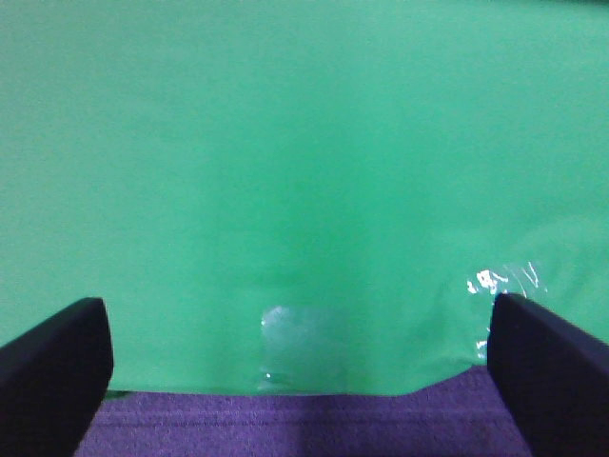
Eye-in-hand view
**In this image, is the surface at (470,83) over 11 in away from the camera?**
Yes

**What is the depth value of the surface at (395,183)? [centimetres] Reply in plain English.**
Seen from the camera, the surface at (395,183) lies at a depth of 36 cm.

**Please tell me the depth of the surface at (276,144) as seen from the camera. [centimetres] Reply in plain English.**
From the viewpoint of this photo, the surface at (276,144) is 36 cm away.

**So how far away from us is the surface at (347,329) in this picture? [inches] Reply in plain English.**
Looking through the camera, the surface at (347,329) is about 13 in away.

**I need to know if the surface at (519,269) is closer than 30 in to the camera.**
Yes

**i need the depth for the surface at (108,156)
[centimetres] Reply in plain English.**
From the lens, the surface at (108,156) is about 35 cm away.

